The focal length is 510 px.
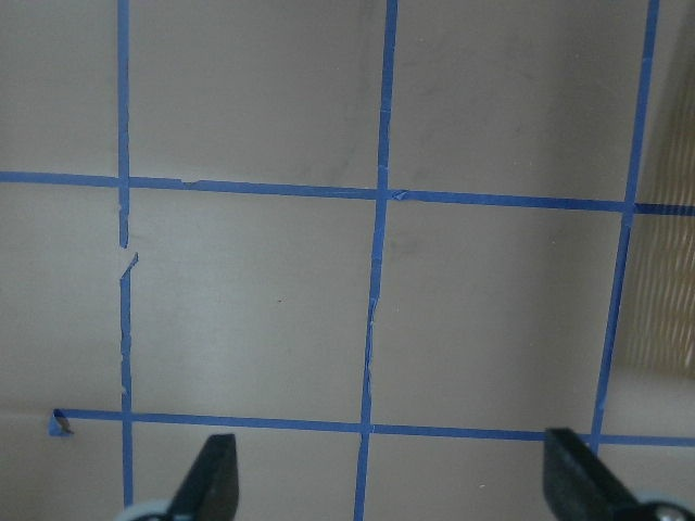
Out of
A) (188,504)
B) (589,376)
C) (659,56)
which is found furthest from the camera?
(589,376)

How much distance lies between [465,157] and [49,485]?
0.546 m

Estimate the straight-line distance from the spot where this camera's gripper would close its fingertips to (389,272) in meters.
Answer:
0.337

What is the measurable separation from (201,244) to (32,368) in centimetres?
21.9

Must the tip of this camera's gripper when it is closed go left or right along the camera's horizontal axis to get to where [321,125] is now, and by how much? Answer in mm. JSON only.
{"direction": "left", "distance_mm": 38}

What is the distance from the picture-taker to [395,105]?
1.531 ft

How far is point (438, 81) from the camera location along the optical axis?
18.23 inches

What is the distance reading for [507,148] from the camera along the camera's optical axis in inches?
18.62

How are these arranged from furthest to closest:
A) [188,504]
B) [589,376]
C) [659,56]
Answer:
[589,376] → [659,56] → [188,504]

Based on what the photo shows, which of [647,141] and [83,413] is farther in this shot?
[83,413]

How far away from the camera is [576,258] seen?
490 millimetres

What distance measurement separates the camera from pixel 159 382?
51.2cm

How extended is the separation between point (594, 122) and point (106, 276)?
0.487 m

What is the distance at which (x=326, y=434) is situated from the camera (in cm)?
52.1

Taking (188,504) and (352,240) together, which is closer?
(188,504)

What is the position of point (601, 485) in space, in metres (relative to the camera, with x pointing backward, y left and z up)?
(-0.113, -0.057, -0.051)

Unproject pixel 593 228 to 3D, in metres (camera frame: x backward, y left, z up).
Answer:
(-0.485, -0.234, 0.031)

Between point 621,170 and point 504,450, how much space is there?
302 millimetres

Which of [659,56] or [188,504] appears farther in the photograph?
[659,56]

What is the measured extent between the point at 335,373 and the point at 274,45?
0.319 metres

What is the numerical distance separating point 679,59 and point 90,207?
1.859ft

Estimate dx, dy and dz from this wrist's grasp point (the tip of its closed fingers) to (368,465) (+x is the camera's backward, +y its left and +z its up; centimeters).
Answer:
(-36.6, -0.8, -15.6)

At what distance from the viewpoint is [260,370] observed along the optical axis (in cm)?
50.9

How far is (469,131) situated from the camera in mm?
470

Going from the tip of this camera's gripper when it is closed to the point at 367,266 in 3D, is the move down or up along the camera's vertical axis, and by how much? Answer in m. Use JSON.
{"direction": "up", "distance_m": 0.052}

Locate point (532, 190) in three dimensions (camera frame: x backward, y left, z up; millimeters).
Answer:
(-479, -173, 67)

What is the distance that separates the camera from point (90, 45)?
0.458 metres
